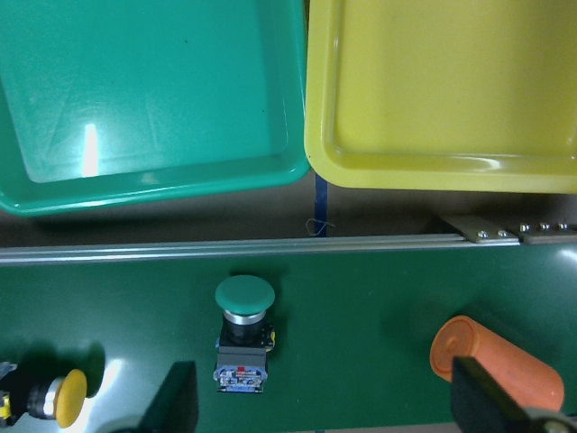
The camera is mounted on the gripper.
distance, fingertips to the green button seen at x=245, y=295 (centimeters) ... 12.4
